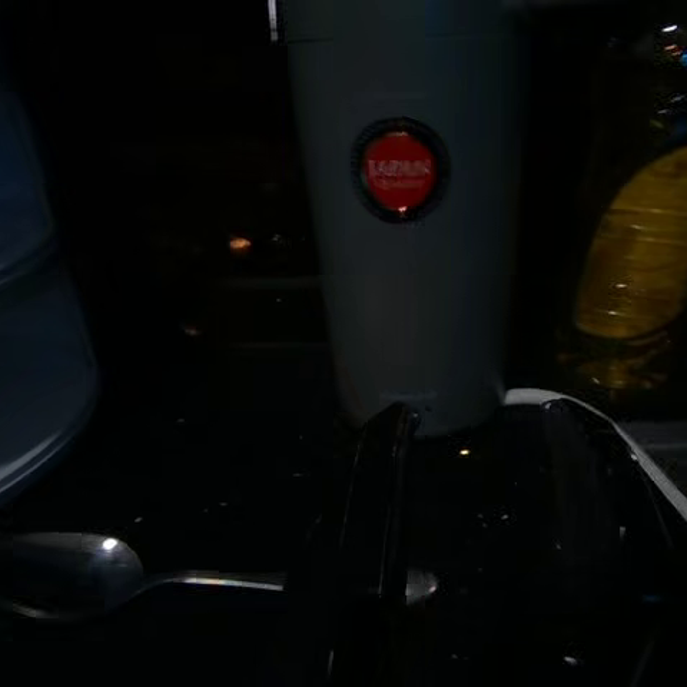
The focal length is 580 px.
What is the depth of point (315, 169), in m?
0.284
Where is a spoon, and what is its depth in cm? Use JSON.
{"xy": [53, 571], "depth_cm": 24.9}
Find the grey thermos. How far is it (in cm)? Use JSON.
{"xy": [398, 215], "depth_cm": 27.2}
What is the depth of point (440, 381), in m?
0.326
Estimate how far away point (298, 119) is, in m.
0.283
